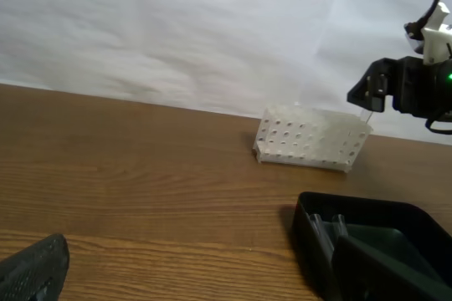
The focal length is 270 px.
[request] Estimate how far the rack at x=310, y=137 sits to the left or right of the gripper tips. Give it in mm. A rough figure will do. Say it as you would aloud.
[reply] Right: one hundred eighty millimetres
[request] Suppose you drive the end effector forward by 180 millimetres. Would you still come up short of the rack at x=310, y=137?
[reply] Yes
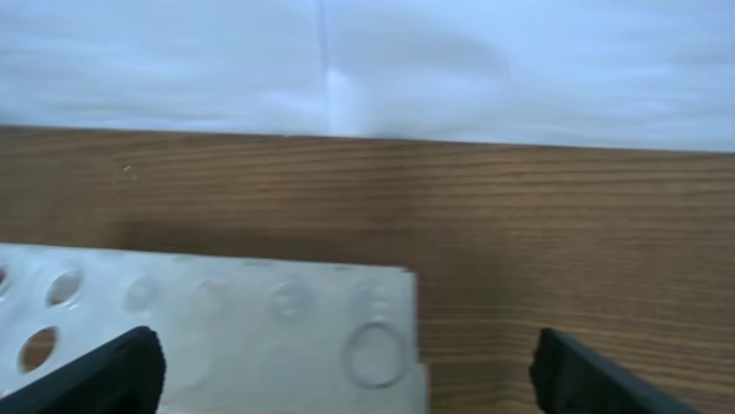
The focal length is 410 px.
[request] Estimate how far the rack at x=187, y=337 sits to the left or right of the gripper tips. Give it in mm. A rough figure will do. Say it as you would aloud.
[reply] Left: sixty-one millimetres
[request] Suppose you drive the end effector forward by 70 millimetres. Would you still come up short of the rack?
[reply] No
